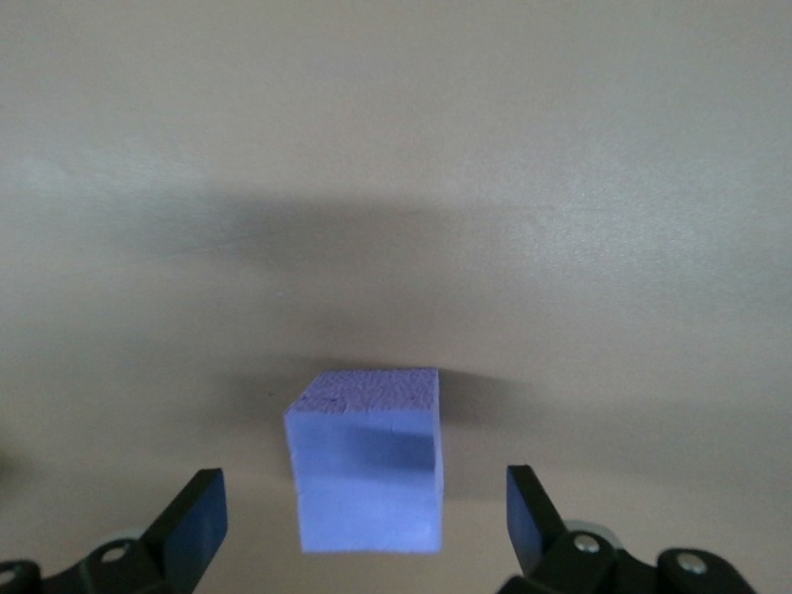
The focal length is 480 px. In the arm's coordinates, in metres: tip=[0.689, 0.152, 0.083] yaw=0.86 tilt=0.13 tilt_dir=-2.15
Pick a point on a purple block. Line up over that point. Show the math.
Purple block: at (361, 427)
Going straight down, the gripper lands at: (379, 441)
Offset right in the image ≈ -0.007 m
Offset up in the image ≈ 0.006 m
Image right, in the arm's axes = (cos(yaw), sin(yaw)) = (cos(0.86), sin(0.86)) = (0.652, 0.758)
Image up, in the arm's axes = (-sin(yaw), cos(yaw)) = (-0.758, 0.652)
Move = offset right × image right + offset up × image up = -0.007 × (0.652, 0.758) + 0.006 × (-0.758, 0.652) = (-0.009, -0.001) m
New position = tip + move = (0.689, 0.152) + (-0.009, -0.001) = (0.680, 0.151) m
Length of the move = √((-0.009)² + (-0.001)²) = 0.009 m
Lined up to begin with (within 0.02 m)? 0.009 < 0.02, so yes
